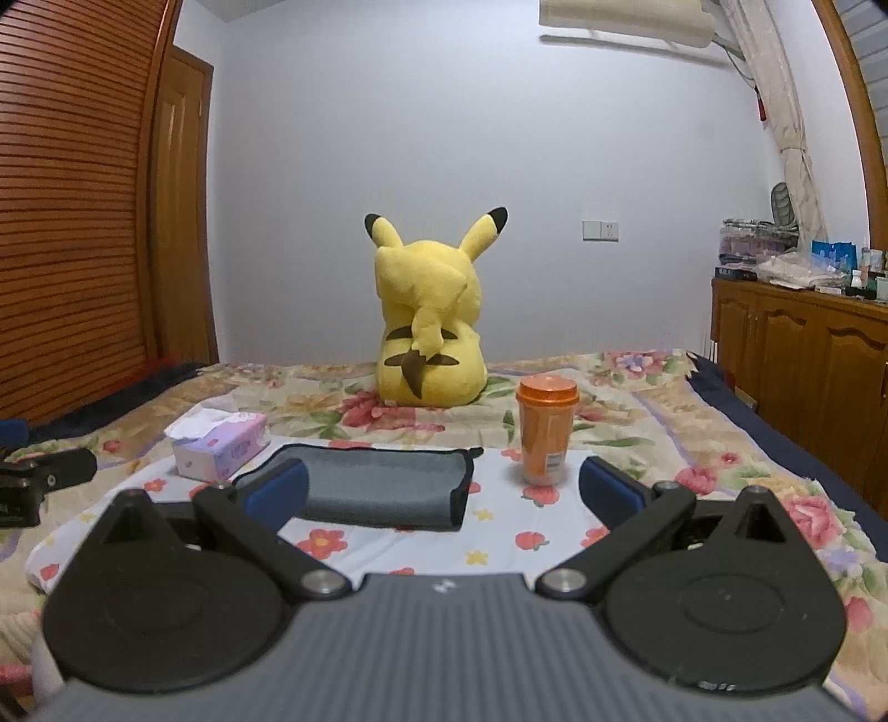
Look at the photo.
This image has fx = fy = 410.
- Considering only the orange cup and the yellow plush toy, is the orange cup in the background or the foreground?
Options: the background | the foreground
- the foreground
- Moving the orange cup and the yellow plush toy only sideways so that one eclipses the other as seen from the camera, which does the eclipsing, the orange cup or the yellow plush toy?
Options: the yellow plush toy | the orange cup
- the orange cup
